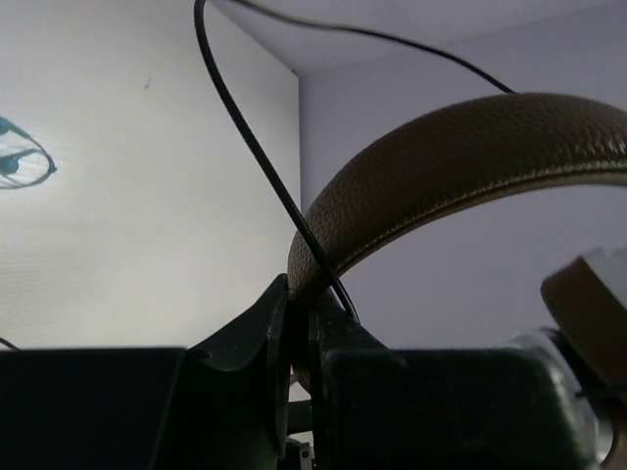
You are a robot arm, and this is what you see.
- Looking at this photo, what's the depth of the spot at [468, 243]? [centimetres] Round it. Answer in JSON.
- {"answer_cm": 78}
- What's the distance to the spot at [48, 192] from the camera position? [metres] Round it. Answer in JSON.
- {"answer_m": 0.40}
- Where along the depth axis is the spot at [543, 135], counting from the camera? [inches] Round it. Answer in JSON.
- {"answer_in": 3}
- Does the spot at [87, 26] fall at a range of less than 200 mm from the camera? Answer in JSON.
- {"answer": false}
